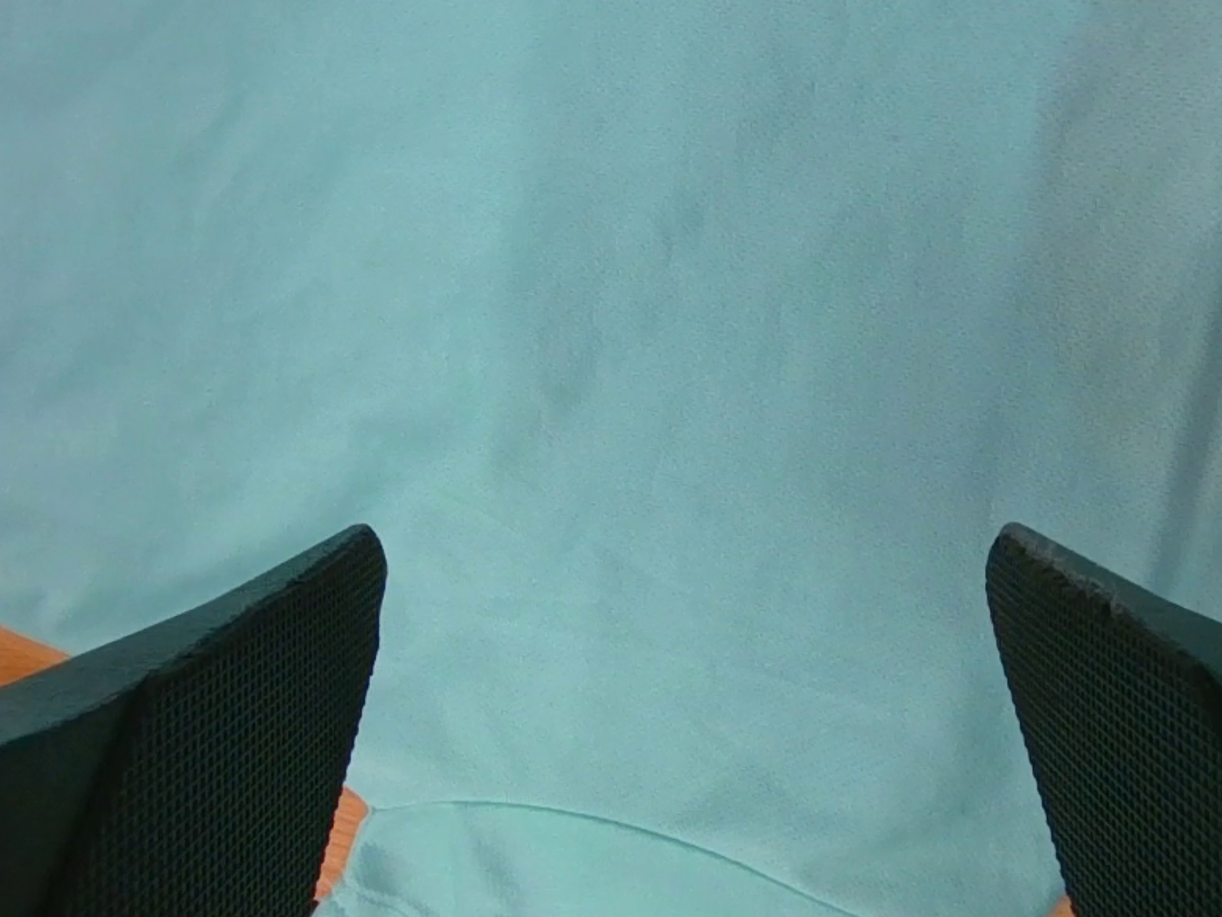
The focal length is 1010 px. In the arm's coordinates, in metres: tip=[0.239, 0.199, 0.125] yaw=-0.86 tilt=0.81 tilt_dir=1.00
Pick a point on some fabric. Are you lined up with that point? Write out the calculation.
Fabric: pixel (704, 226)
Where the gripper would land if lowered vertically: (826, 434)
Offset right in the image ≈ -0.032 m
Offset up in the image ≈ 0.052 m
Image right, in the arm's axes = (cos(yaw), sin(yaw)) = (cos(-0.86), sin(-0.86)) = (0.652, -0.758)
Image up, in the arm's axes = (-sin(yaw), cos(yaw)) = (0.758, 0.652)
Move = offset right * image right + offset up * image up = -0.032 * (0.652, -0.758) + 0.052 * (0.758, 0.652) = (0.019, 0.058) m
New position = tip + move = (0.239, 0.199) + (0.019, 0.058) = (0.258, 0.257) m
Distance to move = sqrt(0.019^2 + 0.058^2) = 0.061 m
Lined up (within 0.02 m)? 0.061 >= 0.02, so no
